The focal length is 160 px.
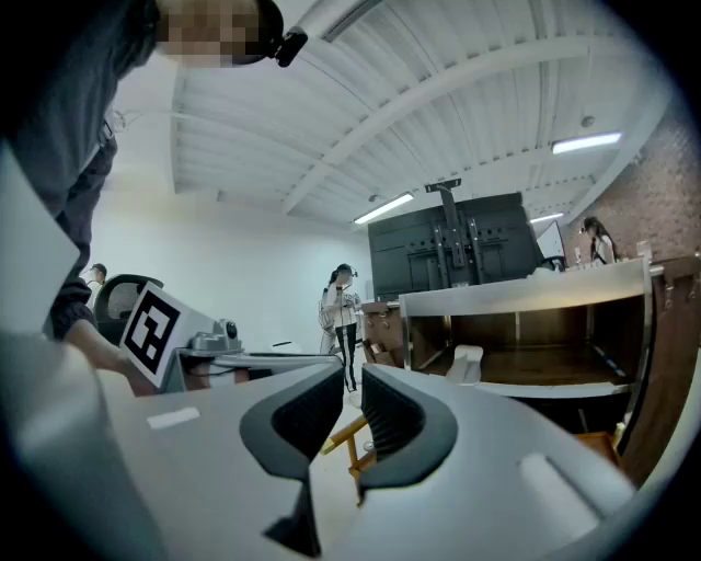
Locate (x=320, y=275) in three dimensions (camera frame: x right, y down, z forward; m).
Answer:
(-0.577, -0.085, 2.989)

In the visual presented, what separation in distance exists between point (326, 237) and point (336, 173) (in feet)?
4.246

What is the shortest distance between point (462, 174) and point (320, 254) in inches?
113.74

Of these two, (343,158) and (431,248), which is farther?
(343,158)

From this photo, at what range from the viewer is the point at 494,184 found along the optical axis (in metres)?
2.305

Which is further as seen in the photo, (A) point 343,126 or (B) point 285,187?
(B) point 285,187

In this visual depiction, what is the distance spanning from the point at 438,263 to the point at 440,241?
14.9cm

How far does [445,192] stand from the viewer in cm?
93.9

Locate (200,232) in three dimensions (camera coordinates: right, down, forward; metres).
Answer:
(-2.102, -0.661, 1.788)

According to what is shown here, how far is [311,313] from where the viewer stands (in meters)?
2.754

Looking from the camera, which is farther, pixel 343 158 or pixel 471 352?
pixel 343 158

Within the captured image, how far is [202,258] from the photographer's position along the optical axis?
1.778 m

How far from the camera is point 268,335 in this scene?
222.7 cm

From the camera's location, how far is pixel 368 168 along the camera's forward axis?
2.130 m

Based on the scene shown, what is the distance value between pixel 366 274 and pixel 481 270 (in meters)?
3.034

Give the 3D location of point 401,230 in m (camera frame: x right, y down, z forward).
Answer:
(0.365, -0.367, 1.170)

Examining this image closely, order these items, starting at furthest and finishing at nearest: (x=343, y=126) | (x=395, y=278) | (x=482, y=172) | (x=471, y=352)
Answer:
1. (x=482, y=172)
2. (x=343, y=126)
3. (x=395, y=278)
4. (x=471, y=352)

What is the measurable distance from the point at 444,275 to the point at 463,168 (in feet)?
8.156

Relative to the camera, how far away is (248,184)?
2052 millimetres

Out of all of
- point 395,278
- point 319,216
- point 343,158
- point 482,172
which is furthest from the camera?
point 319,216

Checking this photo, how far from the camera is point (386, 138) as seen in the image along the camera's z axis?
1.624m

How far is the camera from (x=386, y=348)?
670 mm

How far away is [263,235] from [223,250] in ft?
2.145
